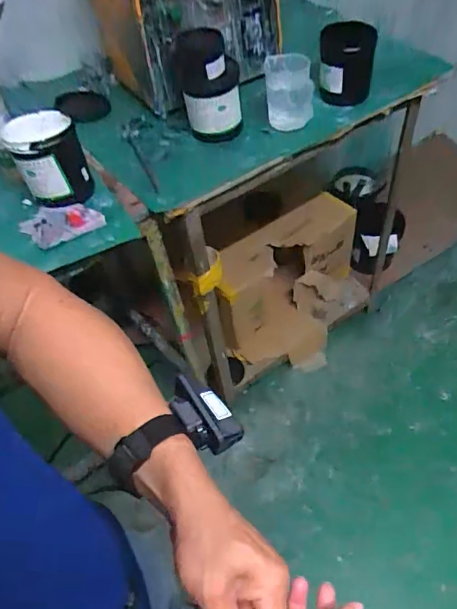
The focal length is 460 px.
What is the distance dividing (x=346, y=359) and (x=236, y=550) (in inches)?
58.13

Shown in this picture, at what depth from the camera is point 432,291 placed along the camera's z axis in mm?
1886

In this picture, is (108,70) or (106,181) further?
(108,70)

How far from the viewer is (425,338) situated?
1.72 m

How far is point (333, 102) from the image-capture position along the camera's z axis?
3.987ft

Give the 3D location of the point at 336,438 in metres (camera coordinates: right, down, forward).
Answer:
(0.371, 0.466, 1.487)

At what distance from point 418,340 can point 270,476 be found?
0.79 meters

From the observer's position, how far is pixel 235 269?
1552 mm

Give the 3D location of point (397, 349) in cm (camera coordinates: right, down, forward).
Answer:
(64.8, 17.8, 169.8)

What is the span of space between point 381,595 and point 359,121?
1.20 metres

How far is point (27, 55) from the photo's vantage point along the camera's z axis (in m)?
1.32

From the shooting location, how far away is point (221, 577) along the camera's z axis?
272 mm

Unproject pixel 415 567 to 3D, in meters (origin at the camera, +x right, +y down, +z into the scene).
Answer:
(0.524, 0.738, 1.111)

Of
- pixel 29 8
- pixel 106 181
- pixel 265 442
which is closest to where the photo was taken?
pixel 106 181

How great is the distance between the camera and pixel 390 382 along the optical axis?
1.60 metres

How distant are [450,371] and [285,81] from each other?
1.08m

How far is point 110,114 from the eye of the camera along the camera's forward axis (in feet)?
4.00

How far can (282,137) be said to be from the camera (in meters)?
1.12

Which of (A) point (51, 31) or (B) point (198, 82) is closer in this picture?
(B) point (198, 82)

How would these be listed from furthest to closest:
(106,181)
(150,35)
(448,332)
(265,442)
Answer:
(448,332), (265,442), (150,35), (106,181)

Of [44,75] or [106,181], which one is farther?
[44,75]

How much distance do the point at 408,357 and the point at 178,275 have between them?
39.05 inches

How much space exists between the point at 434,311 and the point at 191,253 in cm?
117.2
